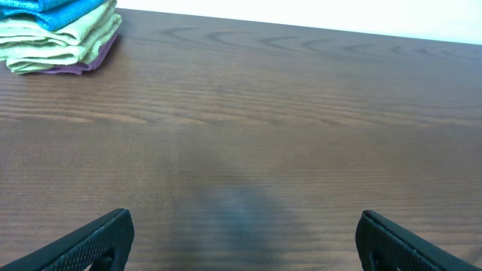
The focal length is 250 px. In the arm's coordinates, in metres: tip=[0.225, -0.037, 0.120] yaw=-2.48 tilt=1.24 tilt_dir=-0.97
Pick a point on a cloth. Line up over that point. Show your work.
Cloth: pixel (53, 19)
Spot straight below the gripper: below the picture
Offset right in the picture: about -0.216 m
Offset up in the picture: about 0.253 m
Picture right, in the arm's axes = (cos(yaw), sin(yaw)) = (cos(-2.48), sin(-2.48)) = (-0.789, -0.614)
Picture up, in the arm's axes = (-sin(yaw), cos(yaw)) = (0.614, -0.789)
Move = offset right * picture right + offset up * picture up = -0.216 * (-0.789, -0.614) + 0.253 * (0.614, -0.789) = (0.326, -0.067) m
New position = tip + move = (0.225, -0.037) + (0.326, -0.067) = (0.551, -0.104) m
Length of the move = sqrt(0.326^2 + (-0.067)^2) = 0.333 m
Lined up already (within 0.02 m)? 0.333 >= 0.02, so no
